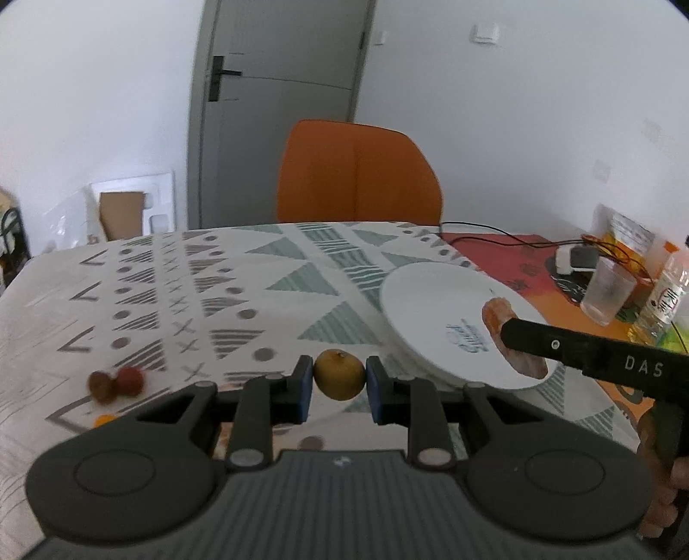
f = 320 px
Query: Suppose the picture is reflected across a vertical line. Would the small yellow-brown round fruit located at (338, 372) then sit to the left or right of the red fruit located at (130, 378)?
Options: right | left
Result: left
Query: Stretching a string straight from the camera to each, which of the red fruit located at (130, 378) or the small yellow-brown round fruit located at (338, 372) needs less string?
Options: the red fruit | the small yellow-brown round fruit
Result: the small yellow-brown round fruit
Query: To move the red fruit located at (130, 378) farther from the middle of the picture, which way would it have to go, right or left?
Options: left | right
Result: left
